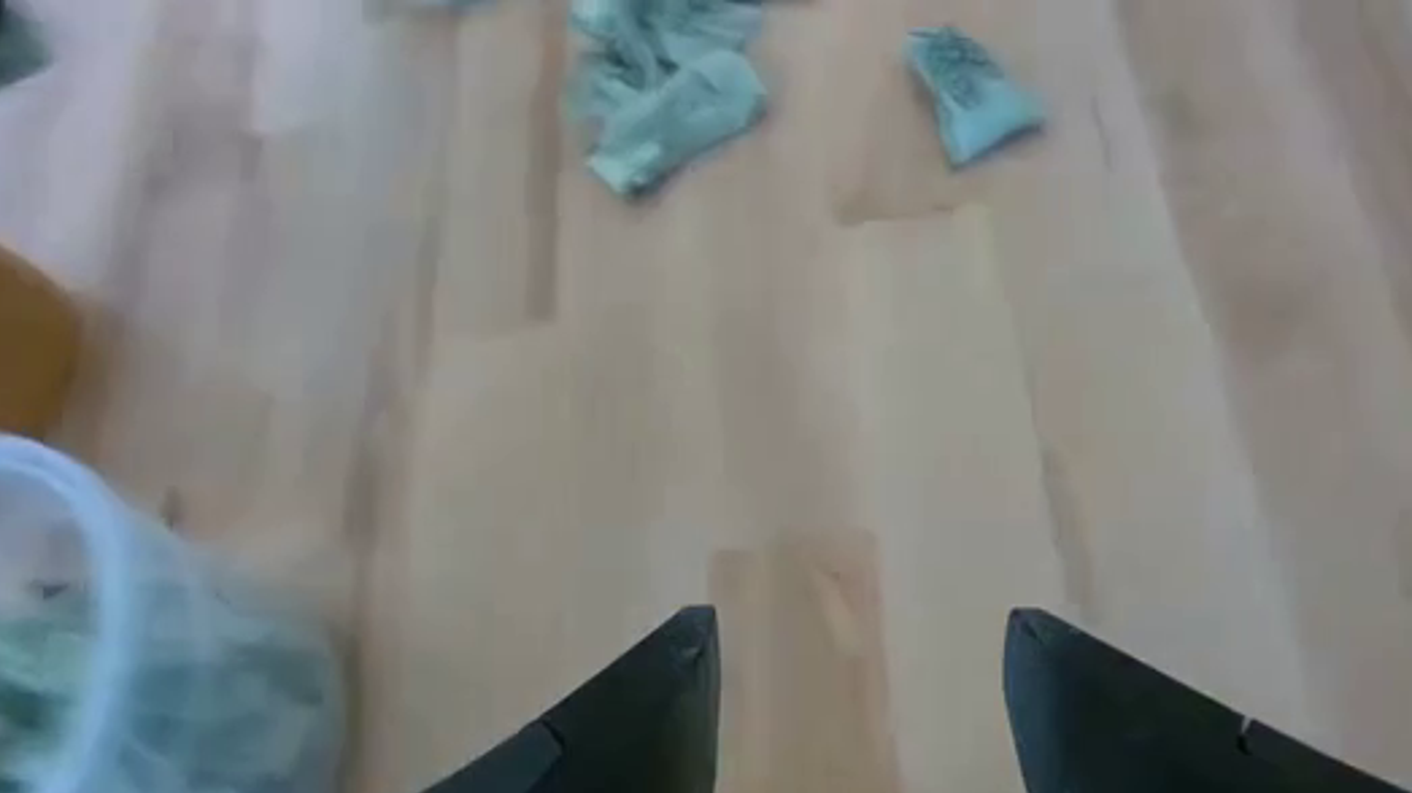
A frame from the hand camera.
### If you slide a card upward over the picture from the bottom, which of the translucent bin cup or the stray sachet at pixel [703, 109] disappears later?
the stray sachet

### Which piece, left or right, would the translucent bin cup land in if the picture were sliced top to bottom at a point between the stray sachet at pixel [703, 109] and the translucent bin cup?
left

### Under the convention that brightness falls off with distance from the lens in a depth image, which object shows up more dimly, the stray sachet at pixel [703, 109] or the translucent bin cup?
the stray sachet

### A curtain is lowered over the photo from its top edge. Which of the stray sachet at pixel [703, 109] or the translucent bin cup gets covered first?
the stray sachet

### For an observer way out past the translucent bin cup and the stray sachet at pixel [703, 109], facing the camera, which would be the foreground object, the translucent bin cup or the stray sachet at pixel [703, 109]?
the stray sachet

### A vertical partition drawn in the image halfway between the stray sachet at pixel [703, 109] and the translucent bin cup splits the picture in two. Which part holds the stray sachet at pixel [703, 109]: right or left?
right

